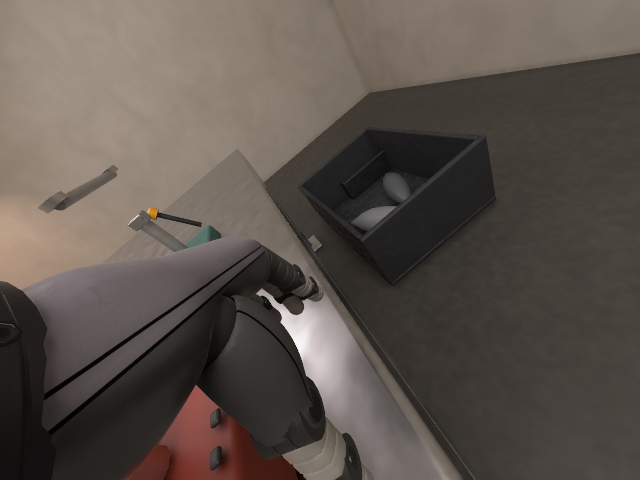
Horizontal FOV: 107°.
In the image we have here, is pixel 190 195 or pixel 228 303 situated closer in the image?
pixel 228 303

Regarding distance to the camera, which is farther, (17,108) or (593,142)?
(17,108)

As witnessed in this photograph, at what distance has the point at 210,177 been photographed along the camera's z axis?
1254mm

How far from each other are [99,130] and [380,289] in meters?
3.519

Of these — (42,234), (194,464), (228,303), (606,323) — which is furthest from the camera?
(42,234)

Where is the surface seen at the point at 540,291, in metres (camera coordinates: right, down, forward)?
(0.809, 0.189, 0.872)

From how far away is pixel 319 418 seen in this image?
0.085 metres

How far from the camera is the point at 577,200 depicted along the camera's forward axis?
39.54 inches

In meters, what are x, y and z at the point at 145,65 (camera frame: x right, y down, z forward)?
(-1.919, -1.919, 2.616)

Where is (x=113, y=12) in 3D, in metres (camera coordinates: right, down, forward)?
(-2.059, -2.268, 2.372)

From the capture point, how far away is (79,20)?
2316mm

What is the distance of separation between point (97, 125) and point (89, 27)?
0.906 metres

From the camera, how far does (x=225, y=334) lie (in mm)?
69

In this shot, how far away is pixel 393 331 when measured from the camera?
1074mm

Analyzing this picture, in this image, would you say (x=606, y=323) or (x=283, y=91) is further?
(x=283, y=91)

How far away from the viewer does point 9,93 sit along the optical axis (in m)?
2.353

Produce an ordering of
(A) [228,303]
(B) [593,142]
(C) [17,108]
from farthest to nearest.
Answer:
(C) [17,108] > (B) [593,142] > (A) [228,303]

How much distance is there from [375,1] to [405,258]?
9.407ft

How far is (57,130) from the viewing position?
2.585 metres

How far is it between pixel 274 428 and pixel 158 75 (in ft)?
12.185

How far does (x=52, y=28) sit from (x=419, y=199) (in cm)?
373.2

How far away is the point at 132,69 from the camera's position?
2.593 m

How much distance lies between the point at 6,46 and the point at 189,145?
1618 mm
